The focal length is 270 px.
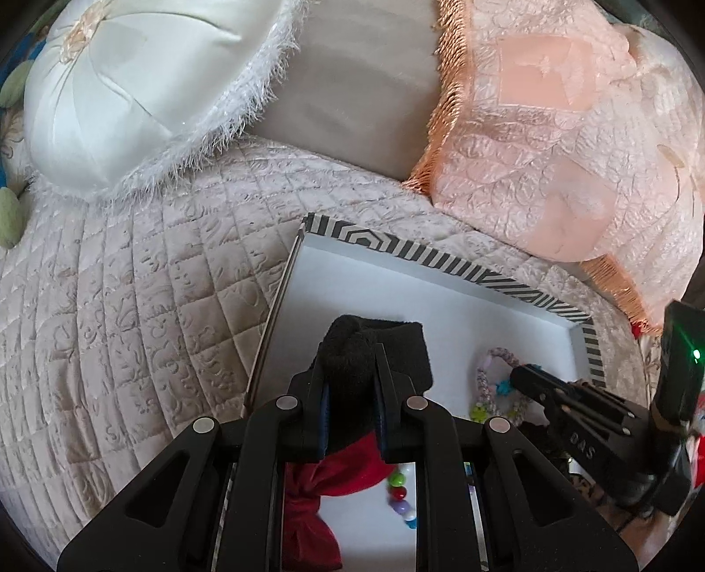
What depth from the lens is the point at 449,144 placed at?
23.6cm

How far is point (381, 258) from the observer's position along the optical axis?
7.96 inches

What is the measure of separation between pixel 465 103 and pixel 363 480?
0.290 m

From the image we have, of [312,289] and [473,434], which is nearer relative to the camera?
[473,434]

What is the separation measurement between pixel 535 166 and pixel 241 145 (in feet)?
1.130

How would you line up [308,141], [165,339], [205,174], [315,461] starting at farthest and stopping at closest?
[308,141] → [205,174] → [165,339] → [315,461]

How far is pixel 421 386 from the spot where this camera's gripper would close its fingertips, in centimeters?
5.8

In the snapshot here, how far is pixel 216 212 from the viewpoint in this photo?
205mm

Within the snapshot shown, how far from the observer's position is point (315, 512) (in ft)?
0.334

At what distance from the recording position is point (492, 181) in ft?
0.831

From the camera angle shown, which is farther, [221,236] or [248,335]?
[221,236]

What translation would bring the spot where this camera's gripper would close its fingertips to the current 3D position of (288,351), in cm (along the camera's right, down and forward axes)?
(-3.6, 0.4, 3.0)

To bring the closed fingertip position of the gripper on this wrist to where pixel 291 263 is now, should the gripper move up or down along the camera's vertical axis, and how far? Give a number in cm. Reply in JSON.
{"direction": "up", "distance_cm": 5.0}

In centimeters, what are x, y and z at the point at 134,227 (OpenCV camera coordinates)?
(-18.3, -5.2, 17.4)

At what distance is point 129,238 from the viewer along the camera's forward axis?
168mm

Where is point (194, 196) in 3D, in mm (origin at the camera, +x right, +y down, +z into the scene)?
(-140, -84, 207)

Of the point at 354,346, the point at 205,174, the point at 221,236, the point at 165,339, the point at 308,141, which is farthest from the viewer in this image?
the point at 308,141

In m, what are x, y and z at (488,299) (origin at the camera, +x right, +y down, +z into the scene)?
(0.127, 0.010, 0.223)

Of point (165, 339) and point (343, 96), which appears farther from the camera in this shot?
point (343, 96)

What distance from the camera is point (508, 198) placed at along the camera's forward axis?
267mm

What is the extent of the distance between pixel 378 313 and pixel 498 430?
131 mm

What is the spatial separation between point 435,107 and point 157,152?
0.889ft

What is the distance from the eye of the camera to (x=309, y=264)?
0.638 ft

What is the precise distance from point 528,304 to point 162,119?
0.357 meters

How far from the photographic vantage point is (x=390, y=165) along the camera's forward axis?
305mm

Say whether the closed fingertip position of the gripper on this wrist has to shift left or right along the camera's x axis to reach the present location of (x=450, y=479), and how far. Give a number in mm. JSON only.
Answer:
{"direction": "right", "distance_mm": 24}

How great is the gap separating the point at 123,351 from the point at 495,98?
355mm
